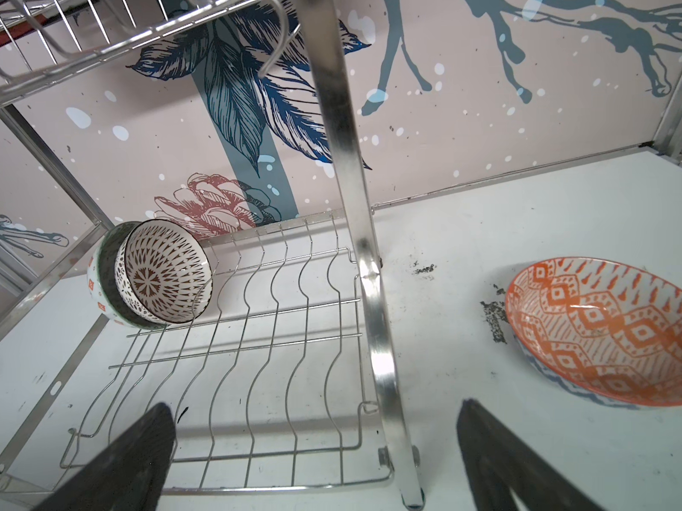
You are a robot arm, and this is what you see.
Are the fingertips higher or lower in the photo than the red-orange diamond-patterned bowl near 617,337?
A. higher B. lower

B

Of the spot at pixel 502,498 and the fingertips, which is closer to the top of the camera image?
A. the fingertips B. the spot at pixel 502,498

A

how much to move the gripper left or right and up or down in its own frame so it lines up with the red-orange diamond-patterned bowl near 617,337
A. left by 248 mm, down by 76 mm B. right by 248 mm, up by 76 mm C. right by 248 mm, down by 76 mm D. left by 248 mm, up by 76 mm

C

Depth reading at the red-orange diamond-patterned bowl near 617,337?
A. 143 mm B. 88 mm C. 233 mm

C

